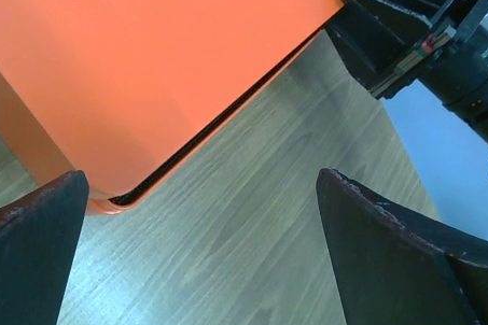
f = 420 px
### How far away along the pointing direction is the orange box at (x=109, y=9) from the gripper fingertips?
Approximately 81mm.

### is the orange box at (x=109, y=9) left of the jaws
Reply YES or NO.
YES.

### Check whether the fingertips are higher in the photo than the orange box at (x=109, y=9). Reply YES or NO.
NO.

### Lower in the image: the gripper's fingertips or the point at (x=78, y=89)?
The gripper's fingertips.

